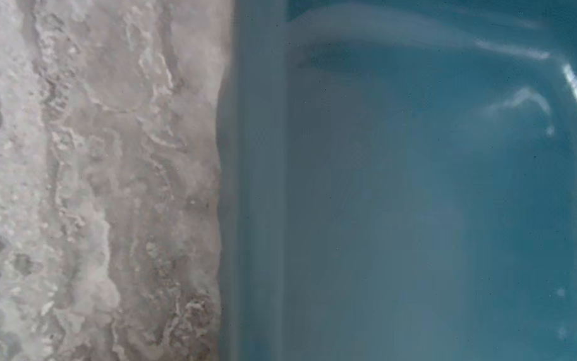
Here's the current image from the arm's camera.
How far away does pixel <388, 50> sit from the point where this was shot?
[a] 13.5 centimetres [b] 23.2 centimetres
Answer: a
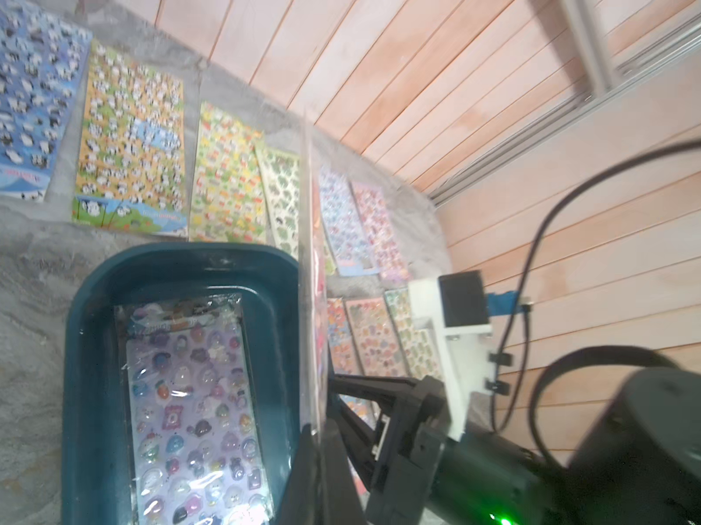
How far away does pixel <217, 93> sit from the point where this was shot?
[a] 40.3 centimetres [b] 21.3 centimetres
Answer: a
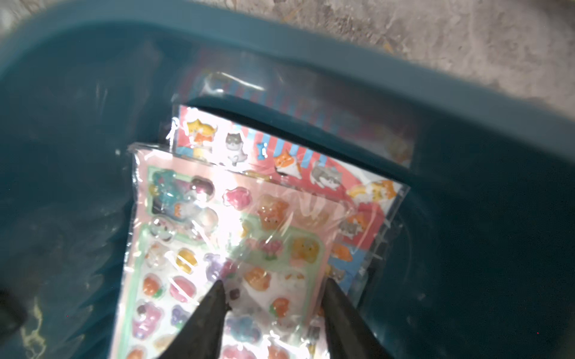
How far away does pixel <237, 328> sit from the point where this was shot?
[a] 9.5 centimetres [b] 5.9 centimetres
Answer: a
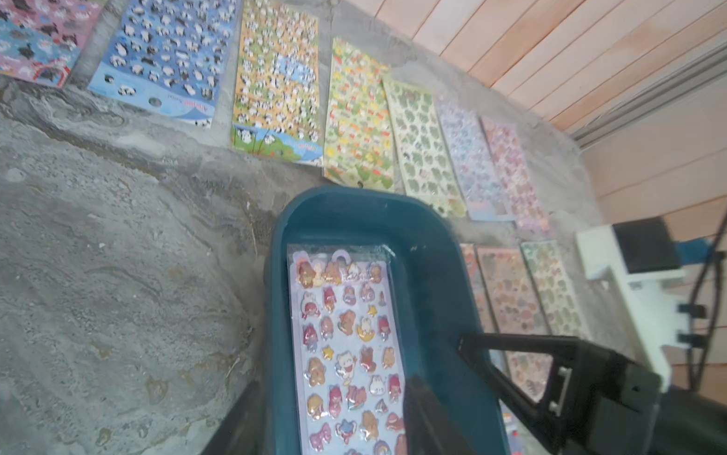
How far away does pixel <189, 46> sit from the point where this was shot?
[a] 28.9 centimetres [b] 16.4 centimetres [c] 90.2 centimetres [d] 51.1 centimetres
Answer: a
